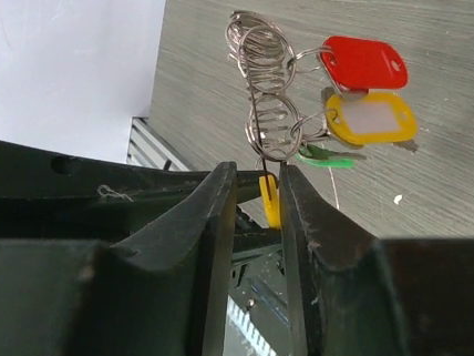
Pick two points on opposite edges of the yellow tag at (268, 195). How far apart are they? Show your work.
Real size ≈ 1.9 cm
Opposite edges: (266, 177), (274, 227)
Apparent size = √((274 - 266)² + (227 - 177)²) = 51 px
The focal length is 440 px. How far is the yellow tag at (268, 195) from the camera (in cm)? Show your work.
Distance from the camera = focal length × real size / apparent size = 440 × 1.9 / 51 = 16.4 cm
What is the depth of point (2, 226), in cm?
14.6
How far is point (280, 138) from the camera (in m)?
0.161
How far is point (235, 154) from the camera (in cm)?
54.3
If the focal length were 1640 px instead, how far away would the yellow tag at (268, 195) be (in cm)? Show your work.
Distance from the camera = focal length × real size / apparent size = 1640 × 1.9 / 51 = 61.1 cm
